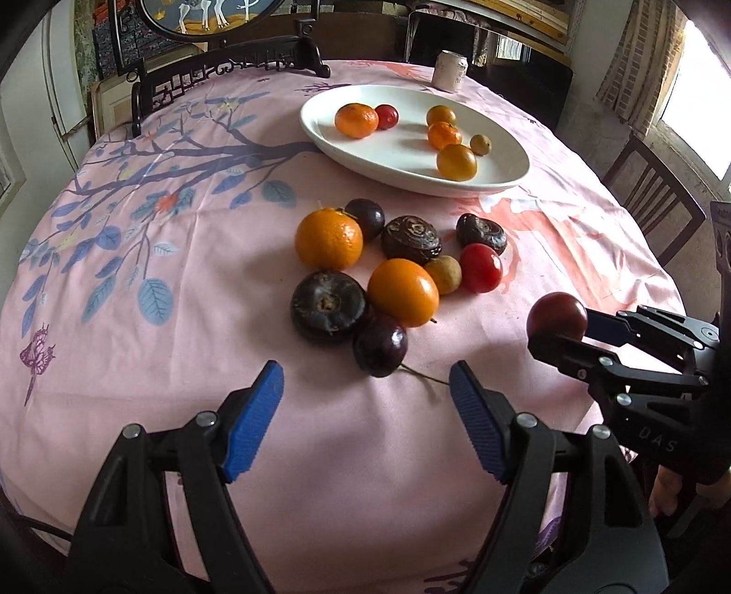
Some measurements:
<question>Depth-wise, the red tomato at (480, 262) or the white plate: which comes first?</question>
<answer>The red tomato</answer>
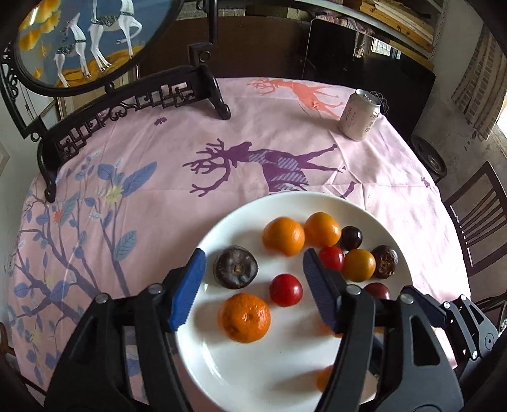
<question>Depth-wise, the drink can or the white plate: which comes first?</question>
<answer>The white plate</answer>
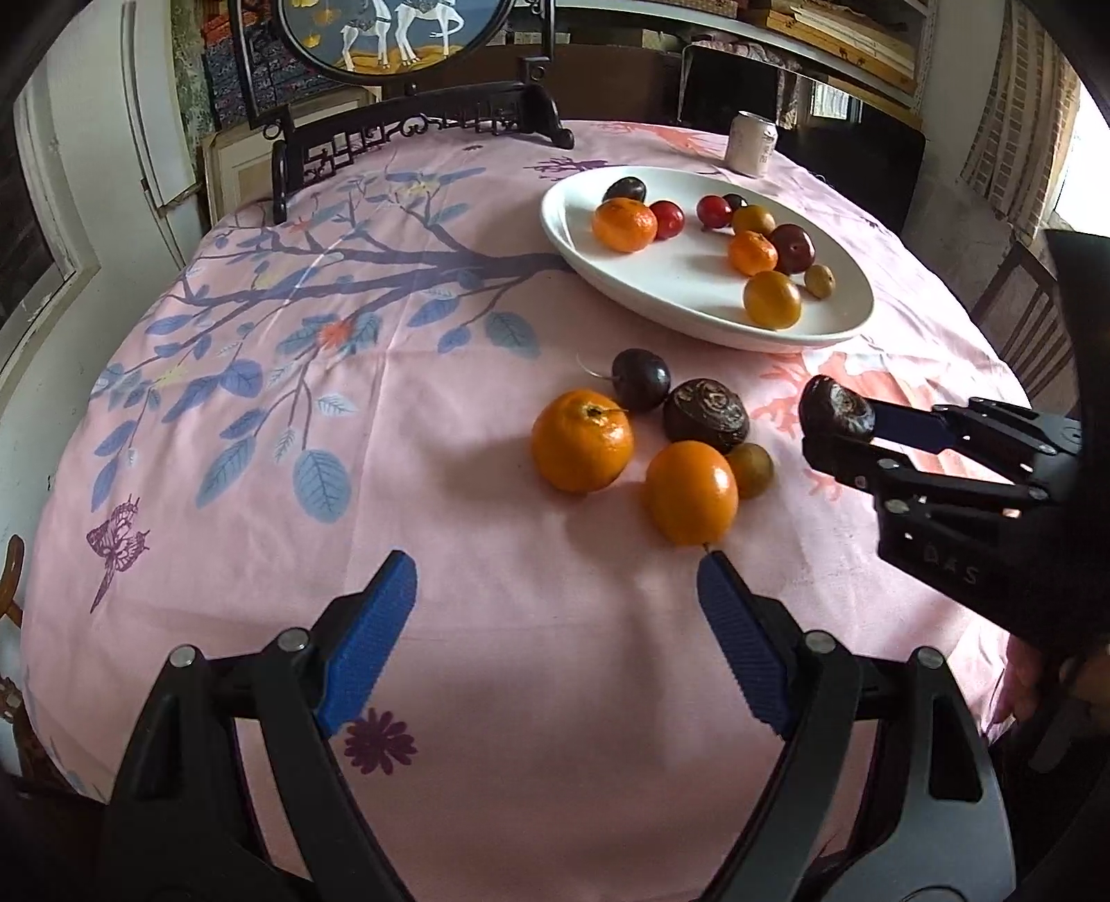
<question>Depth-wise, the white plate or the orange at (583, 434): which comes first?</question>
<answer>The orange</answer>
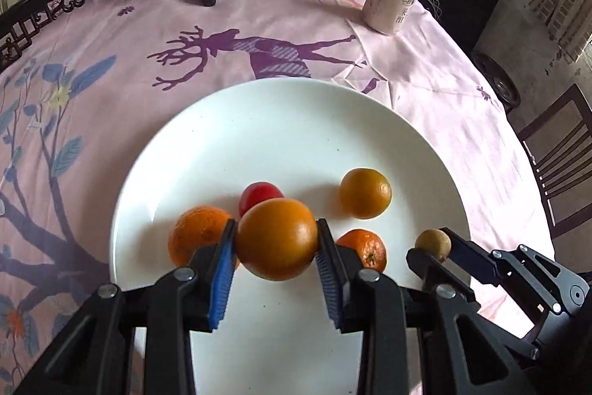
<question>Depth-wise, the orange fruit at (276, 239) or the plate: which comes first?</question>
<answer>The orange fruit</answer>
